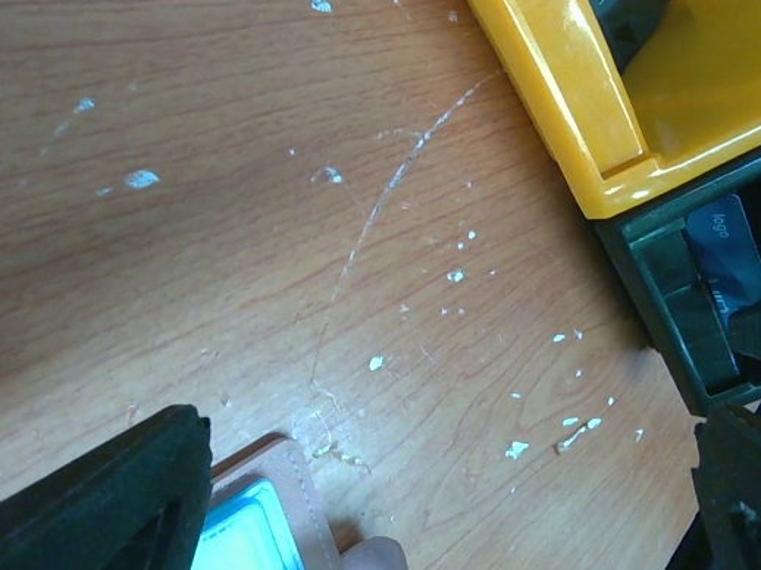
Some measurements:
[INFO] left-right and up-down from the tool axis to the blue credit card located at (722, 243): right 10.3 cm, then down 2.3 cm
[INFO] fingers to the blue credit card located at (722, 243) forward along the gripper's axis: 12.4 cm
